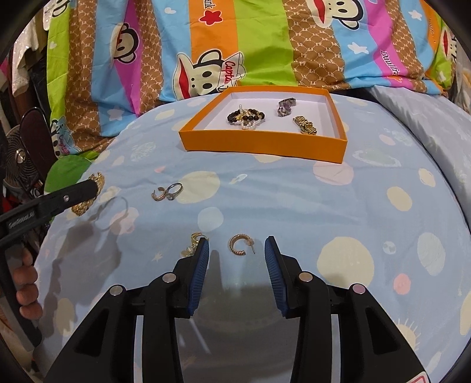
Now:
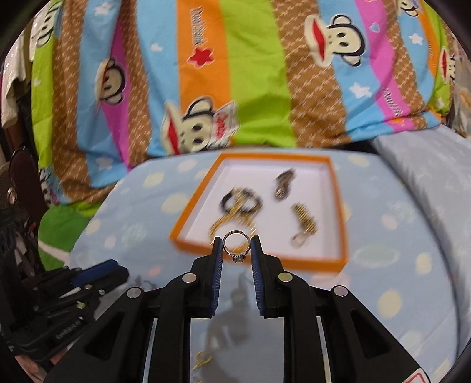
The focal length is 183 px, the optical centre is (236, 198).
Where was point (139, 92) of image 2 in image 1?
[151, 50]
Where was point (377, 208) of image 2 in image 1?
[374, 129]
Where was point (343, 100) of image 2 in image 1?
[341, 55]
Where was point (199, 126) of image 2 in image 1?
[209, 73]
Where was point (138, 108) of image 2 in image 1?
[150, 63]
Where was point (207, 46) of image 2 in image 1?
[216, 9]
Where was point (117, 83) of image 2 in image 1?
[130, 44]
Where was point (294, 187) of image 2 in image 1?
[294, 109]
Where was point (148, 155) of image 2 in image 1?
[160, 100]
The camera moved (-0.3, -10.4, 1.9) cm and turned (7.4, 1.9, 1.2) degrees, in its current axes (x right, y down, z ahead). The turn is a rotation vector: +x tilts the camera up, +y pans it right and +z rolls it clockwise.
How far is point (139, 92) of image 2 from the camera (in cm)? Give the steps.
Match in image 1: (151, 50)
Lens distortion: too large to triangulate
Estimated depth ≈ 45.6 cm
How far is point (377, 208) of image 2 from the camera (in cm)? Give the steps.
Match in image 1: (374, 129)
Lens distortion: too large to triangulate
Estimated depth ≈ 22.3 cm
